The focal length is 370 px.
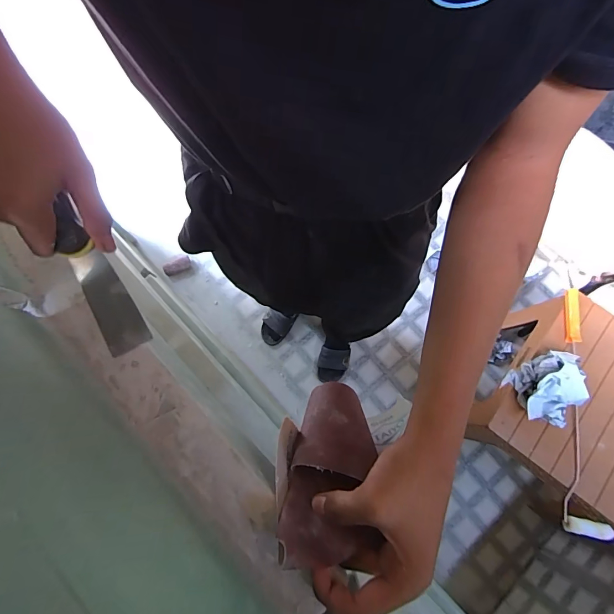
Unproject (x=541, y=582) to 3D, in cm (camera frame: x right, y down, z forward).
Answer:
(67.8, 79.4, 106.0)

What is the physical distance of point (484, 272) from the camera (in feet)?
0.951

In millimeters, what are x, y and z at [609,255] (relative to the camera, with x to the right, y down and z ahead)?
(858, -147, 1041)

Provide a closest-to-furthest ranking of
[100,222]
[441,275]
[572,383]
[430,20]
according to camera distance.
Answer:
[430,20] → [100,222] → [441,275] → [572,383]

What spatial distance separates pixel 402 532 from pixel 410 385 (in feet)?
3.832

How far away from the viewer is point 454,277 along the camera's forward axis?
30.9 cm

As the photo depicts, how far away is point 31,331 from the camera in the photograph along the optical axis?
56.6 centimetres

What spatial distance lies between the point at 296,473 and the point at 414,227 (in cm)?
29.1

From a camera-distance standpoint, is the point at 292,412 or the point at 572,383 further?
the point at 292,412

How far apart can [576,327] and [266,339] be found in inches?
38.65

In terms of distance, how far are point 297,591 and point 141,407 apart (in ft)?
0.582

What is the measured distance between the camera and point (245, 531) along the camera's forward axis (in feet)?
0.885

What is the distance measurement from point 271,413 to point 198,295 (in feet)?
1.788

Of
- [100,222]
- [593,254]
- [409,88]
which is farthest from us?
[593,254]

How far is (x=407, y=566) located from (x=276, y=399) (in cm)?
113.6

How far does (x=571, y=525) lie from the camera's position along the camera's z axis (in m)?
0.812

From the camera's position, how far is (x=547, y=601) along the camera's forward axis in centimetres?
100.1

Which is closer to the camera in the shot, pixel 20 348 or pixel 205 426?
pixel 205 426

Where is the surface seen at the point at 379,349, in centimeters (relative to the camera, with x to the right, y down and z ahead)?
(27.8, 16.2, 140.3)

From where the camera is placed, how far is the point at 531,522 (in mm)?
1198

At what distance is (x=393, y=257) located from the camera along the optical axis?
1.464 ft

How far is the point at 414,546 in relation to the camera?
9.43 inches

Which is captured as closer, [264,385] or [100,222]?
[100,222]
